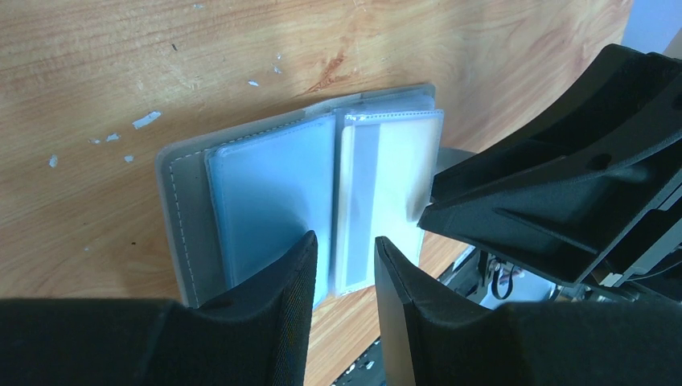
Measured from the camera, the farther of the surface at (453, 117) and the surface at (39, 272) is the surface at (453, 117).
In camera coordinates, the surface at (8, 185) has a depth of 89 millimetres.
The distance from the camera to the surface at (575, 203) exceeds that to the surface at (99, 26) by 68 millimetres.
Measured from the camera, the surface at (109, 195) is 106 millimetres away.
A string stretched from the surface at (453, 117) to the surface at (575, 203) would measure 97 millimetres.
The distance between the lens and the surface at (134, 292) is 122 millimetres.
